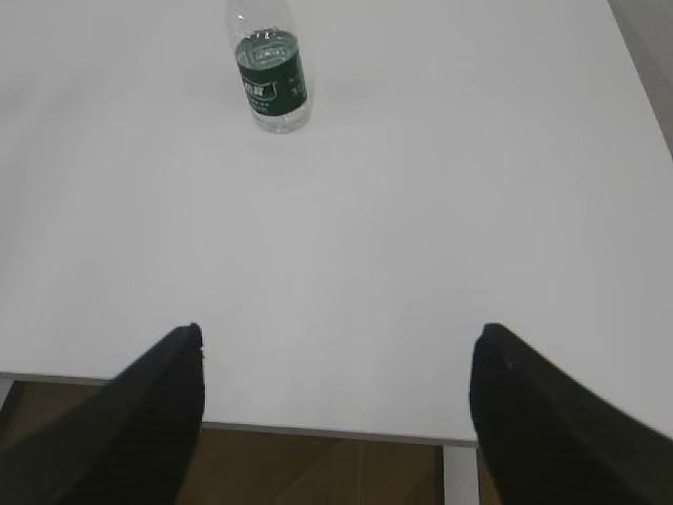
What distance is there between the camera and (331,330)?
383 mm

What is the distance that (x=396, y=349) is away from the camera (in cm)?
37.1

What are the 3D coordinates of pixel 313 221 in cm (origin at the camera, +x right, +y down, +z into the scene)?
(-2.2, -1.0, 44.4)

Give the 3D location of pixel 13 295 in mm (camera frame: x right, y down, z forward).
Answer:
(-263, 50, 420)

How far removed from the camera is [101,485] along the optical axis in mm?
72

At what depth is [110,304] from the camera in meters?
0.409

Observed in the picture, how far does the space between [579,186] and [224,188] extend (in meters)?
0.313

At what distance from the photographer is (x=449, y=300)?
0.391 m

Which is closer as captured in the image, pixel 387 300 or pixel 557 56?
pixel 387 300

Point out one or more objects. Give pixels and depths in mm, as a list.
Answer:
- bottle [271,74]: 464 mm

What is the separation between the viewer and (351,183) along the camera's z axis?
0.467m

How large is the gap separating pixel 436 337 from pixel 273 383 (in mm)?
121

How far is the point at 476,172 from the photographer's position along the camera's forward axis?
0.465m

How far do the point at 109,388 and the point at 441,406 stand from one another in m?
0.292

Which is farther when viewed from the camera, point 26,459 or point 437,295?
point 437,295

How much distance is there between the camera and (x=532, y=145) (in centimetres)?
47.8

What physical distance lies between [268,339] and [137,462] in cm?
30.1

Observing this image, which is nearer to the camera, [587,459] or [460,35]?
[587,459]
